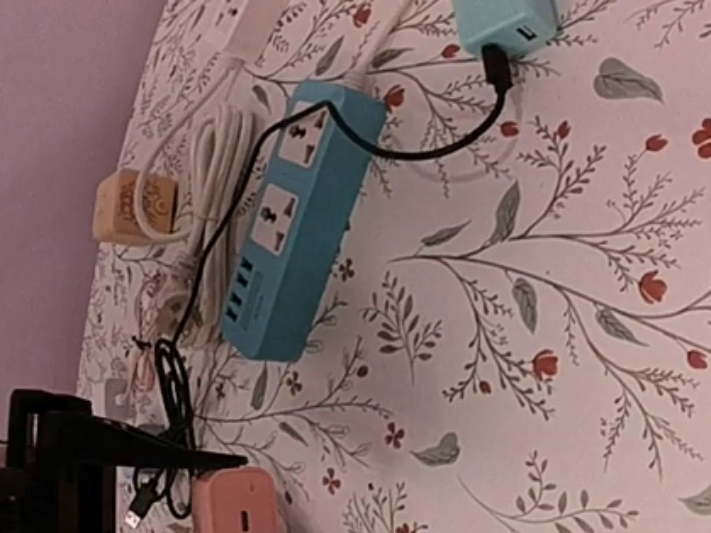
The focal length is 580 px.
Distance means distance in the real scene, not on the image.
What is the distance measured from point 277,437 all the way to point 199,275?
11.2 centimetres

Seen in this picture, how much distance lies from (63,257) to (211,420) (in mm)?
386

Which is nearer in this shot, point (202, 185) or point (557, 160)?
point (557, 160)

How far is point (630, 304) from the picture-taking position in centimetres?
19.6

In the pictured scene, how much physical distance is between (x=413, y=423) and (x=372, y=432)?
0.027m

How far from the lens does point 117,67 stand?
25.61 inches

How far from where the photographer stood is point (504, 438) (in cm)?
22.6

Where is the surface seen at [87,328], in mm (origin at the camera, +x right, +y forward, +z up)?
(-323, 644, -69)

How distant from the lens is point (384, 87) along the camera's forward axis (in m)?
0.314

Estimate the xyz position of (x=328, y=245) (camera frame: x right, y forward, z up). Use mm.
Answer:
(-15, 316, 12)

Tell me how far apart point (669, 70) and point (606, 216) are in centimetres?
6.5

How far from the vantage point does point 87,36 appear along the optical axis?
2.018 ft

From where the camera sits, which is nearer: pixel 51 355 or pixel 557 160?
pixel 557 160

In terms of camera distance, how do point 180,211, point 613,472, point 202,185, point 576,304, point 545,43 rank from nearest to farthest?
point 613,472
point 576,304
point 545,43
point 202,185
point 180,211

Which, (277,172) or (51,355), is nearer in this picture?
(277,172)

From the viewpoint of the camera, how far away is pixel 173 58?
0.561 metres

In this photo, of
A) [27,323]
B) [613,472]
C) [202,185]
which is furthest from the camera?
[27,323]

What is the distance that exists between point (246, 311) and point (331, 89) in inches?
5.17

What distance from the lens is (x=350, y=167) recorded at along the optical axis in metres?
0.306

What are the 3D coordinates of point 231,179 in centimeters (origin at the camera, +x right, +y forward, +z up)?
(-8.7, 39.7, 6.2)

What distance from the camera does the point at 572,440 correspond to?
20.4 centimetres

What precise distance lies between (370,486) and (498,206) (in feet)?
0.494

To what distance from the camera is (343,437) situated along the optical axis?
11.65 inches
